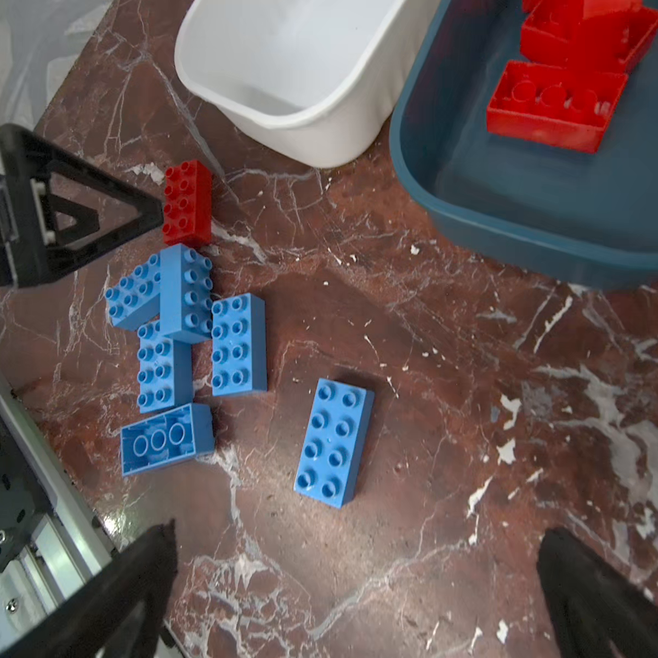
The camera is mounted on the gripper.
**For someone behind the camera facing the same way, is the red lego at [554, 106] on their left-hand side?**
No.

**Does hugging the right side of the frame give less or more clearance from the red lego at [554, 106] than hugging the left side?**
Less.

